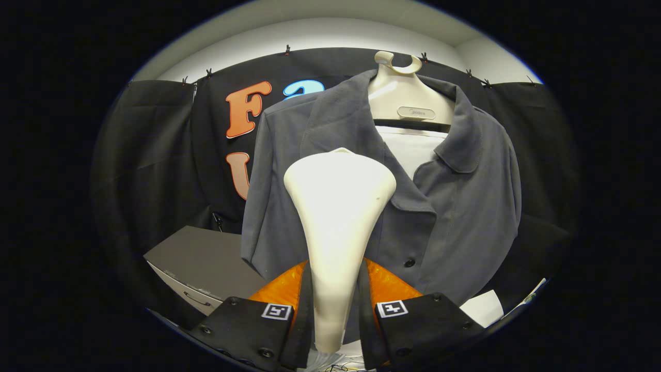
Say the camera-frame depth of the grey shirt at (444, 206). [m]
roughly 0.183 metres
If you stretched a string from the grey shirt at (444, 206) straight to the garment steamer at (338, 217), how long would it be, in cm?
roughly 15.4 centimetres
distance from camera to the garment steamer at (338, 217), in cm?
roughly 12.0 centimetres
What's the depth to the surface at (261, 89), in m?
roughly 0.630 metres
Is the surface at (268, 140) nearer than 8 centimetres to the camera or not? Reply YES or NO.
NO
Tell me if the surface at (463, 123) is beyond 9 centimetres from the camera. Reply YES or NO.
YES
